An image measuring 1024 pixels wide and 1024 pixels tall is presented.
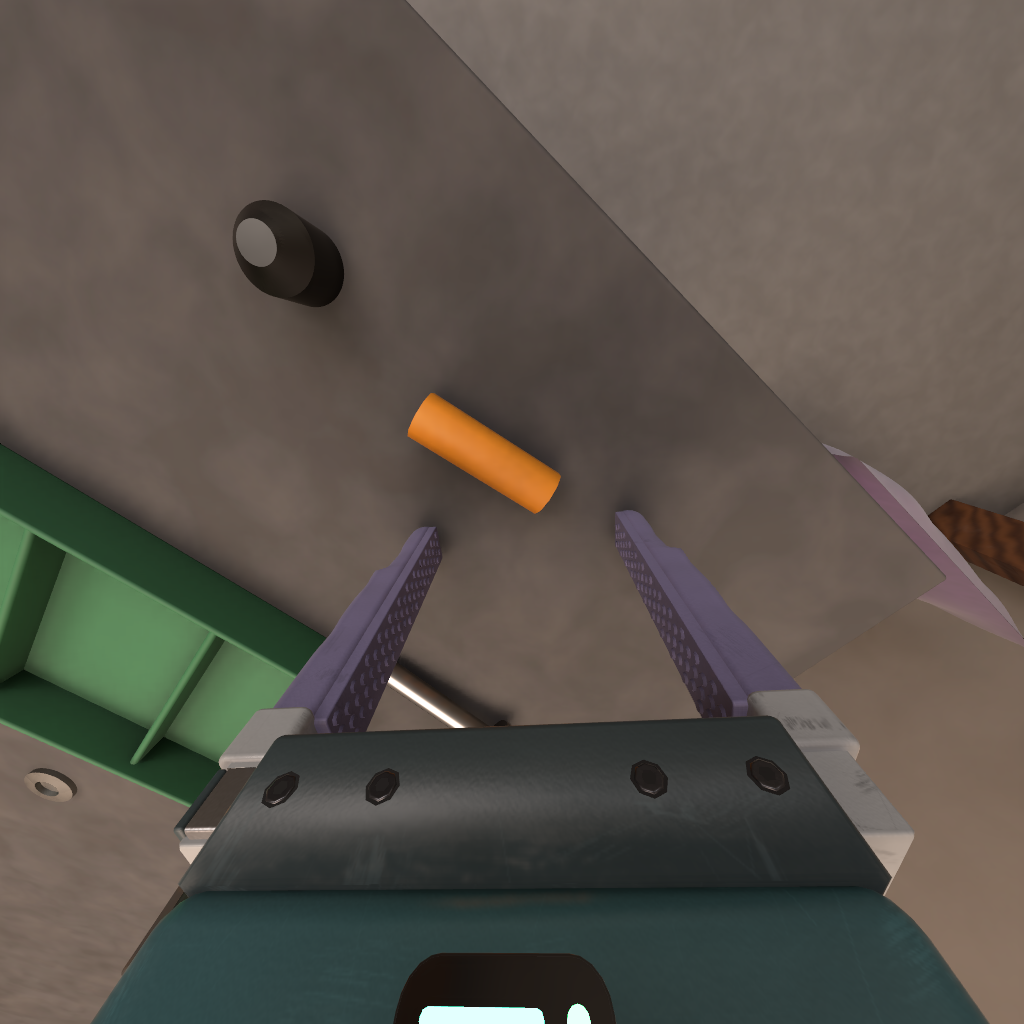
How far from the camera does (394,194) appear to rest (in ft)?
0.41

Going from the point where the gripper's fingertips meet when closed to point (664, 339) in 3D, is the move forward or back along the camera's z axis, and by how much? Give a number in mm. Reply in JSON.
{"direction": "back", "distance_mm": 30}

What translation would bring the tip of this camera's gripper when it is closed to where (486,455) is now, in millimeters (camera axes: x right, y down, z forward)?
(-16, -32, -30)

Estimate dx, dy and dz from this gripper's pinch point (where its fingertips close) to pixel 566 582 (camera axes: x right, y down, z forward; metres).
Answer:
(0.021, 0.024, 0.012)

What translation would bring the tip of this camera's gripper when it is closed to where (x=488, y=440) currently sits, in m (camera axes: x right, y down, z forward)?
(-0.015, -0.038, -0.029)

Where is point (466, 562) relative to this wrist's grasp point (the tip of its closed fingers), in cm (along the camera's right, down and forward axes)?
(-2.9, 1.4, 1.0)

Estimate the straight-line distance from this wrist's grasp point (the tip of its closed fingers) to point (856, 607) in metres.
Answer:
0.17

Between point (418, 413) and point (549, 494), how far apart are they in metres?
0.06

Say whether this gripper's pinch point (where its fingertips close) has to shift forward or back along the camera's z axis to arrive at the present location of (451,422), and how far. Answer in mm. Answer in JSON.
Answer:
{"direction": "back", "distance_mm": 33}

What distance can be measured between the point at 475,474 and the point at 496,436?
17 millimetres

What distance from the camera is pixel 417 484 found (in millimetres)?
164

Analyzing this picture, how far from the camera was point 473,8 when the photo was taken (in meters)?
0.65

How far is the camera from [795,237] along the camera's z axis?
29.67 inches

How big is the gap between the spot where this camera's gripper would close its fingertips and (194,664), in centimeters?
17.8

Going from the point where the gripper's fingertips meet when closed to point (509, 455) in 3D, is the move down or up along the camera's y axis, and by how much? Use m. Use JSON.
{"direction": "up", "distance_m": 0.033}

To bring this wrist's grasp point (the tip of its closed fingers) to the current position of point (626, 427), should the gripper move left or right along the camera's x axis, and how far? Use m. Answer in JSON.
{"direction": "right", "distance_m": 0.041}

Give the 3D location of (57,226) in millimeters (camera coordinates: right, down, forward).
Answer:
(-166, -104, 132)

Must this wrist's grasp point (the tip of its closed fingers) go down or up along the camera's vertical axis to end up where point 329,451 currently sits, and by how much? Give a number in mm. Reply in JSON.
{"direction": "up", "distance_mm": 38}

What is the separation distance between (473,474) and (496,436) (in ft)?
0.06

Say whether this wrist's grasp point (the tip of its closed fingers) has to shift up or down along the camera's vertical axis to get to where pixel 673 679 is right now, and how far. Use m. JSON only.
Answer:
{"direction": "down", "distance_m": 0.082}
